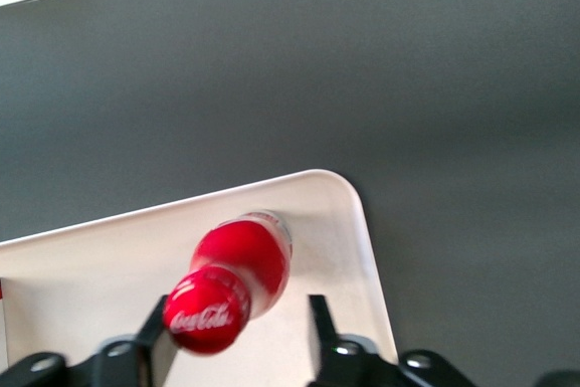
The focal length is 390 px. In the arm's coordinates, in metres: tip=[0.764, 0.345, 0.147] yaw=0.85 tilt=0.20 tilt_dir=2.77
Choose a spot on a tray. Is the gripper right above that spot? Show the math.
Tray: at (88, 270)
Where the gripper would land: (238, 313)
Error right in the image ≈ -0.147 m
Error up in the image ≈ -0.009 m, ignoring height (the point only appears above the landing spot because of the viewpoint)
Image right, in the arm's axes = (cos(yaw), sin(yaw)) = (cos(0.85), sin(0.85)) = (0.660, 0.751)
Image up, in the arm's axes = (-sin(yaw), cos(yaw)) = (-0.751, 0.660)
Move = error right × image right + error up × image up = -0.147 × (0.660, 0.751) + (-0.009) × (-0.751, 0.660) = (-0.090, -0.116) m
Target = tip + move = (0.764, 0.345) + (-0.090, -0.116) = (0.674, 0.229) m
Distance to move = √((-0.090)² + (-0.116)²) = 0.147 m
Lined up (within 0.02 m)? 0.147 ≥ 0.02, so no
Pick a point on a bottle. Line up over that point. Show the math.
Bottle: at (238, 276)
Where the gripper would land: (238, 313)
Error right in the image ≈ 0.003 m
Error up in the image ≈ 0.018 m
Image right, in the arm's axes = (cos(yaw), sin(yaw)) = (cos(0.85), sin(0.85)) = (0.660, 0.751)
Image up, in the arm's axes = (-sin(yaw), cos(yaw)) = (-0.751, 0.660)
Move = error right × image right + error up × image up = 0.003 × (0.660, 0.751) + 0.018 × (-0.751, 0.660) = (-0.012, 0.014) m
Target = tip + move = (0.764, 0.345) + (-0.012, 0.014) = (0.752, 0.359) m
Distance to move = √((-0.012)² + 0.014²) = 0.018 m
Lined up before moving (within 0.02 m)? 0.018 < 0.02, so yes
